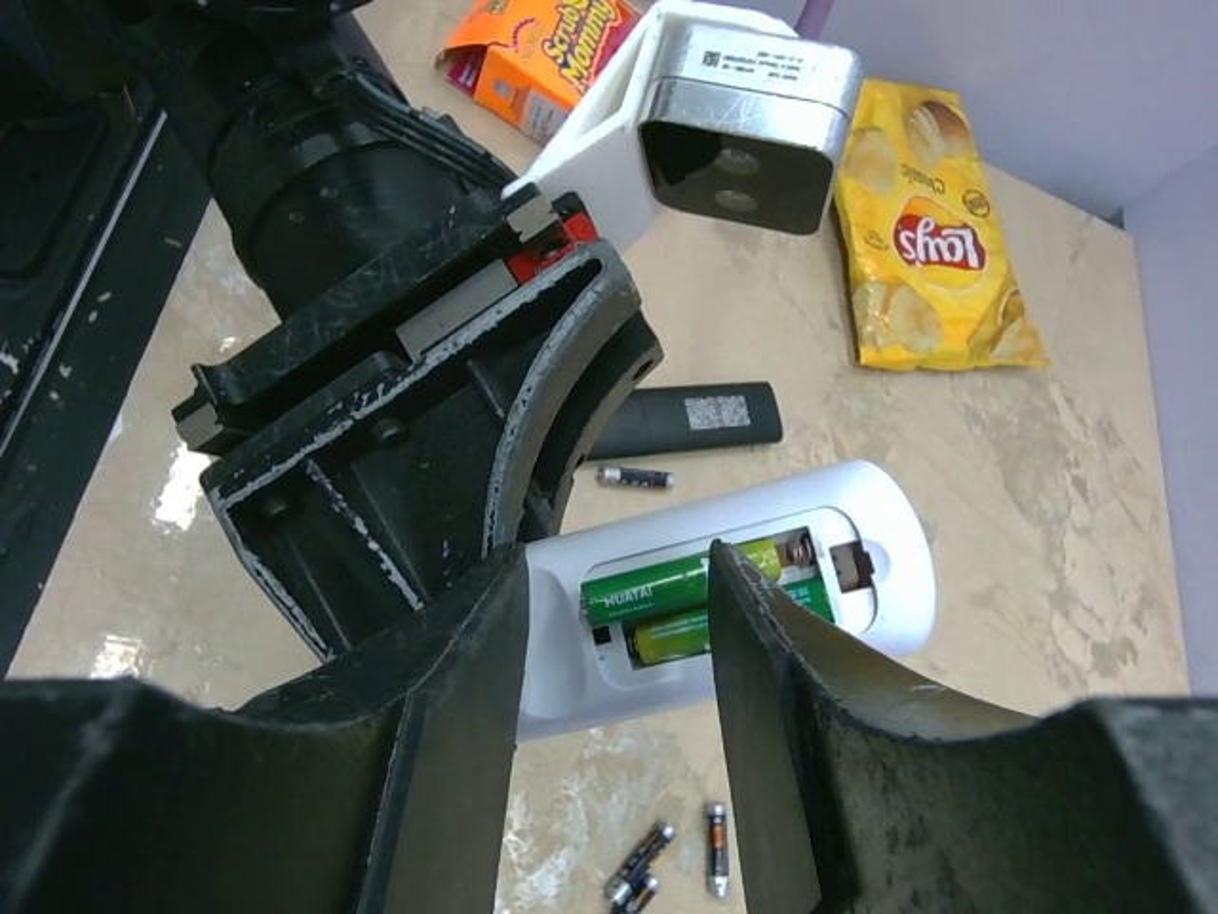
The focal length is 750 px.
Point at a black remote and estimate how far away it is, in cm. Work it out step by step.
Pixel: (705, 414)
Opposite edges: (680, 387), (687, 449)
Span in pixels = √((687 − 680)² + (449 − 387)²) = 62 px
Actual span ≈ 3.7 cm
Distance from the camera = focal length × actual span ÷ span in pixels = 750 × 3.7 ÷ 62 = 44.8 cm
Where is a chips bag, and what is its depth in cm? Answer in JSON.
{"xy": [933, 229], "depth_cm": 54.9}
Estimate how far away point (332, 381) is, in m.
0.154
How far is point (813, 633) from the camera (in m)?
0.097
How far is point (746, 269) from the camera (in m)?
0.500
